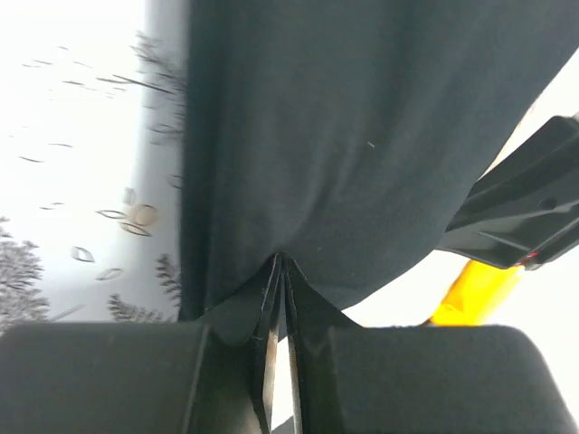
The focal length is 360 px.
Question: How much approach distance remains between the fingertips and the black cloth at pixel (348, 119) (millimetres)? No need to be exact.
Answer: 34

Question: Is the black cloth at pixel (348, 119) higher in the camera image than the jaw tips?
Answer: yes

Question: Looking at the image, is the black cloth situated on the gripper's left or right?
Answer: right

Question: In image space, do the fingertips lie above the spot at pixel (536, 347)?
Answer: yes

